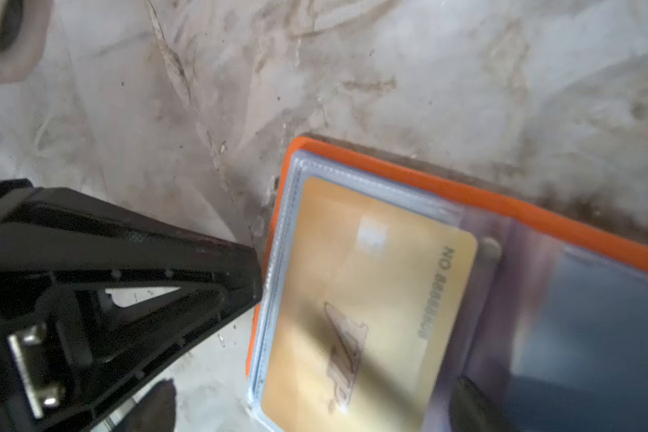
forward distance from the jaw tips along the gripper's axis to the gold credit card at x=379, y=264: 1 in
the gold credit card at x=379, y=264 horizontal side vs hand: Right
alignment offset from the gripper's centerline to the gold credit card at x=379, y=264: Right: 1 in and up: 1 in
